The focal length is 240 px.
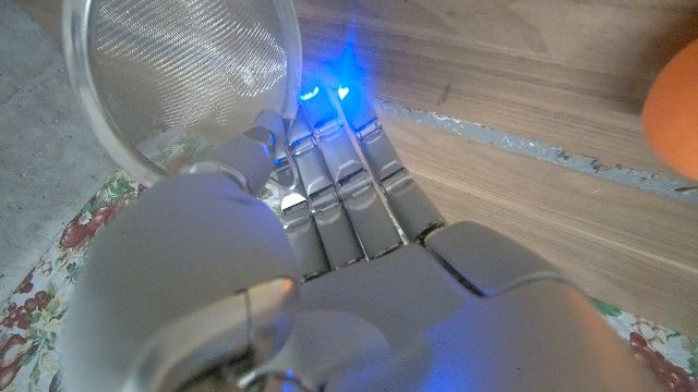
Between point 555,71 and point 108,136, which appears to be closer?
point 108,136

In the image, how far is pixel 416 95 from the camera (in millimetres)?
227

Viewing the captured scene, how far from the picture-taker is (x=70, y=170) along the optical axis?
1.885ft

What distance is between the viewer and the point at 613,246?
27.4 centimetres

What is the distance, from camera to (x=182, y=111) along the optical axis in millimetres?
143

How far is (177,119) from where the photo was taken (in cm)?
14.3

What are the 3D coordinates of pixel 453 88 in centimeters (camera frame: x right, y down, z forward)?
(9.2, -8.7, 20.5)

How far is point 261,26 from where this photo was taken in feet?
0.426

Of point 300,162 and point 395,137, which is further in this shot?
point 395,137

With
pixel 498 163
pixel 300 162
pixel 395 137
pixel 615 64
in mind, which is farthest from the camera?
pixel 395 137

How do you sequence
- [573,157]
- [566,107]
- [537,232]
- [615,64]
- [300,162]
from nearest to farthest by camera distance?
[300,162], [615,64], [566,107], [573,157], [537,232]

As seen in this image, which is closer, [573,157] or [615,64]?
[615,64]

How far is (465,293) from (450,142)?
0.737 feet

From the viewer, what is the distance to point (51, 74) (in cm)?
50.7

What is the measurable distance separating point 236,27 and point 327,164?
88 mm

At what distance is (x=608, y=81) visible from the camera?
15.5 centimetres

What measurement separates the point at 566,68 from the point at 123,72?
26.2cm

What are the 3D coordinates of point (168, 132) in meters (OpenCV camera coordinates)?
(-0.102, -0.037, 0.142)

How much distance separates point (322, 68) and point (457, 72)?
12.9cm

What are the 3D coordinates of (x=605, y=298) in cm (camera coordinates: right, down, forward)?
(40.1, 13.7, 37.4)

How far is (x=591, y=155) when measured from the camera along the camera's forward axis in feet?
0.654

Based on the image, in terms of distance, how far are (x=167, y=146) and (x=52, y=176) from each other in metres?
0.693

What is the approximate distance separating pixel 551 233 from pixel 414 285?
1.109ft
